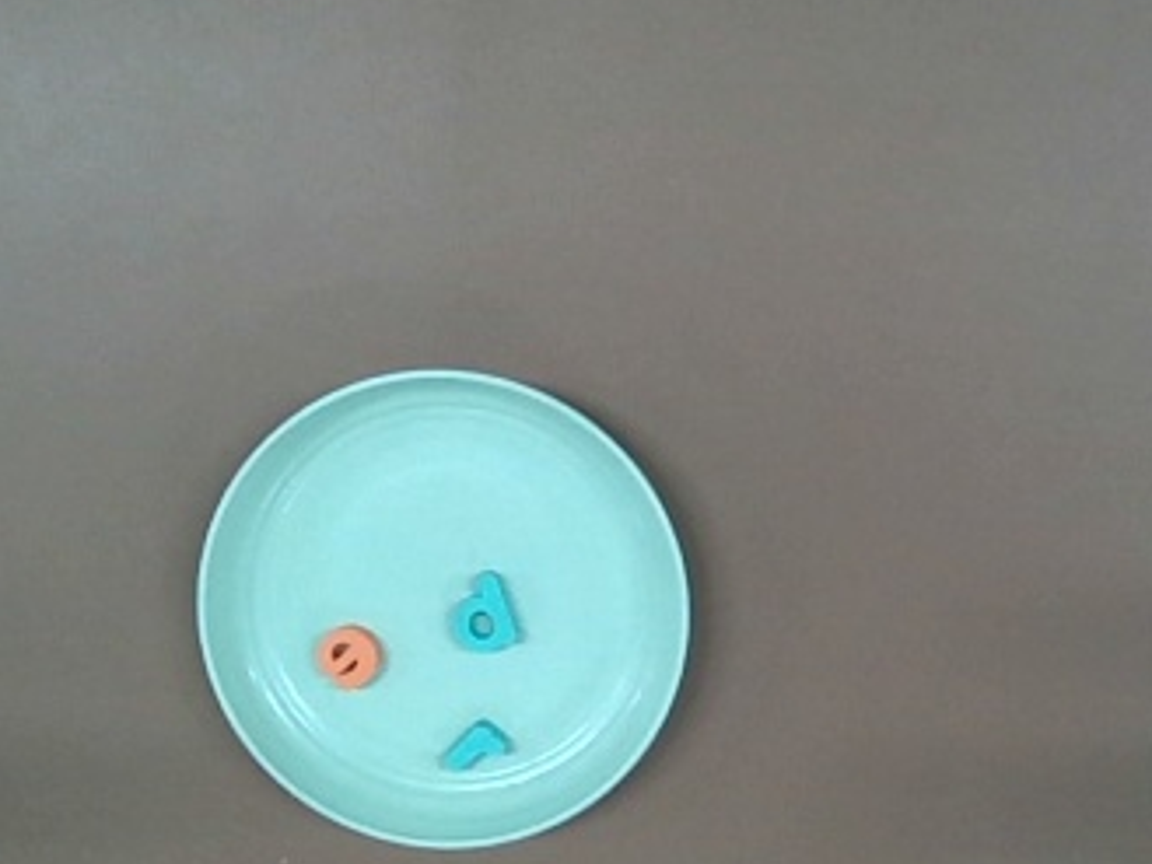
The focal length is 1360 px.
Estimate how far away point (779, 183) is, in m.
0.540
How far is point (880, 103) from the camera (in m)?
0.534
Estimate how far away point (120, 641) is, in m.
0.578
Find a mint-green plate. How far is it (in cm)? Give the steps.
Position in the image: (400, 487)
Edge pixels: (197, 610), (688, 610)
Size in pixels = 688 - 197 = 491 px
Physical size ≈ 19.9 cm
Distance = focal length * physical size / size in pixels = 1360 * 19.9 / 491 = 55.1 cm
